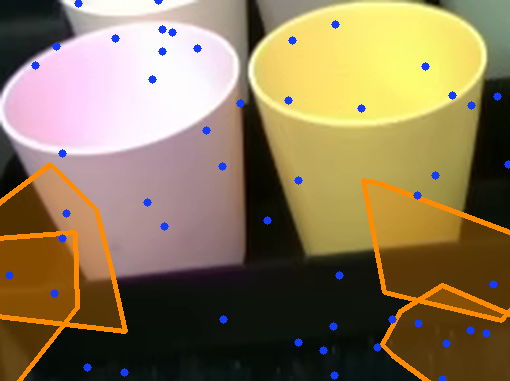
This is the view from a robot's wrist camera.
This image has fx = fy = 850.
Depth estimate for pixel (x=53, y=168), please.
249 millimeters
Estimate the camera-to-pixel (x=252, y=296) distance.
274 millimeters
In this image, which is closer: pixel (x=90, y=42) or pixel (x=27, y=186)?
Pixel (x=90, y=42)
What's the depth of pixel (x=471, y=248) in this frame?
258 millimeters
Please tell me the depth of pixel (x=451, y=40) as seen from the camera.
267 millimeters
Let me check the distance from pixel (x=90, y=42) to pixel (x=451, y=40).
118 millimeters
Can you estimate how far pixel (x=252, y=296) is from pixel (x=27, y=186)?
109 millimeters
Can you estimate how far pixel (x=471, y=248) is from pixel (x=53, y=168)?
126 millimeters
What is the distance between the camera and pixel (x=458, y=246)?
258 millimeters
